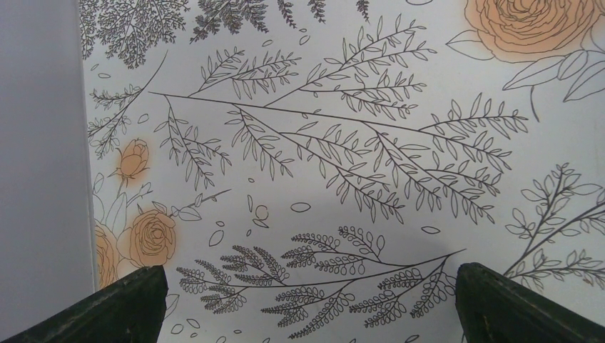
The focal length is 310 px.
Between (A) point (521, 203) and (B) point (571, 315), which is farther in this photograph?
(A) point (521, 203)

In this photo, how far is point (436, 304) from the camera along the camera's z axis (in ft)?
0.330

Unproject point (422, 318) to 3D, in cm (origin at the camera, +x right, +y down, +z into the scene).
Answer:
(3.9, 4.9, 10.1)

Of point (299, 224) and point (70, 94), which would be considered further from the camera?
point (70, 94)

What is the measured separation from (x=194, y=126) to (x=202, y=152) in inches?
0.53

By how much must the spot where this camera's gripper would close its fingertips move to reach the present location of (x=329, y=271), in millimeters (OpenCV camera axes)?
(8, 2, 18)

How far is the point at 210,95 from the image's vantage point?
0.139 m

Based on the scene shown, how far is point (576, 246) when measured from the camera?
0.091m

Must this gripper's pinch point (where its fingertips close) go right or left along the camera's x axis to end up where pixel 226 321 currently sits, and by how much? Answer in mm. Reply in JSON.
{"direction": "left", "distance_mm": 33}

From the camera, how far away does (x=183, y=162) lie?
13.9 centimetres

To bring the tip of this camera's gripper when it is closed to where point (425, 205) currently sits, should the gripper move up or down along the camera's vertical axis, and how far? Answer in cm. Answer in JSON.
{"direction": "up", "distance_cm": 2.3}

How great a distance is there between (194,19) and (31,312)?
0.170m

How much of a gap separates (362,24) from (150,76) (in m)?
0.104

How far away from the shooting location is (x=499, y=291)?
0.073 meters

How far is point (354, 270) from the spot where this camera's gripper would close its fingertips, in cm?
2.2

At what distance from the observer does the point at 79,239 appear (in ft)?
0.504

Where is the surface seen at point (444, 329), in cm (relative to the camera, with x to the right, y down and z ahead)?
(4.6, 5.1, 9.9)

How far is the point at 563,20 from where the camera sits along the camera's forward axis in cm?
9.9

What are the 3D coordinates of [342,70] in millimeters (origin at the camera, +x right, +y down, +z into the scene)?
(15, -39, 121)

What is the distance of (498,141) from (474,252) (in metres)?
0.037

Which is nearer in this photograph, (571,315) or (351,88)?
(571,315)

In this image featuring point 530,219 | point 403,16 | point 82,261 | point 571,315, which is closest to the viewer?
point 571,315

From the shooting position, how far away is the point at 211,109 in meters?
0.138

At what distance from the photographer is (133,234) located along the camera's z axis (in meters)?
0.143

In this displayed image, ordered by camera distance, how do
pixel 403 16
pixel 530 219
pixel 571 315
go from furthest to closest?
pixel 403 16 > pixel 530 219 > pixel 571 315

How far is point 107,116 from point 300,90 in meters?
0.105

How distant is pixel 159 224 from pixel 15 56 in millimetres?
155
